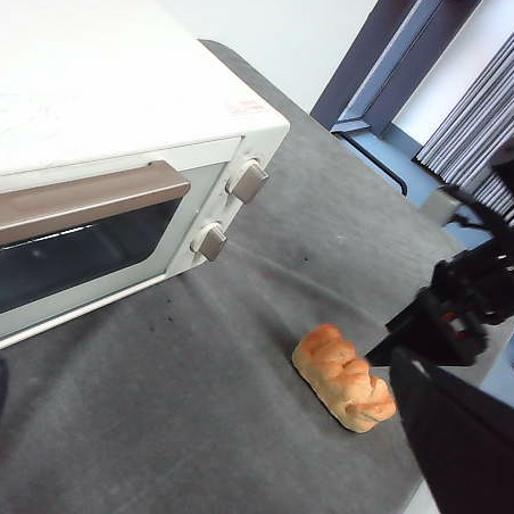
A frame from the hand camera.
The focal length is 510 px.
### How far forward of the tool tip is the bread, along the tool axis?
Close to 29.9 cm.

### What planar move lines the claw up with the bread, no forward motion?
13.1 cm right and 21.5 cm down.

